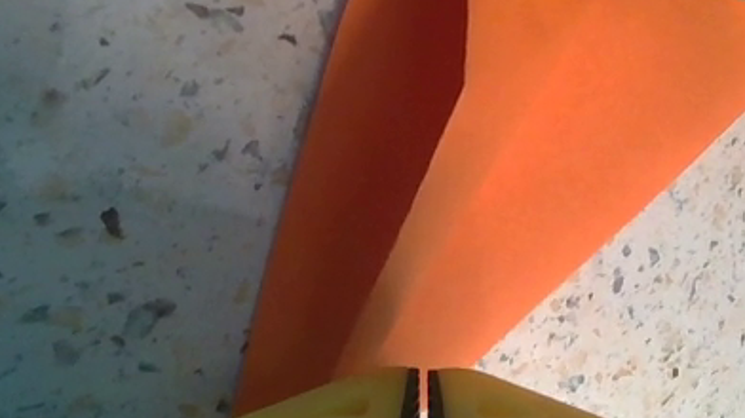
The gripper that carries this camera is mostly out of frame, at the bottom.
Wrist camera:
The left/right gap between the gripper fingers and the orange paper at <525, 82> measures 1.5 centimeters to the right.
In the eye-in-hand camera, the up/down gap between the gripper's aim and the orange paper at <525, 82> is 2.9 centimeters up.
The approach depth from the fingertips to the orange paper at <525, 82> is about 3.5 centimeters.
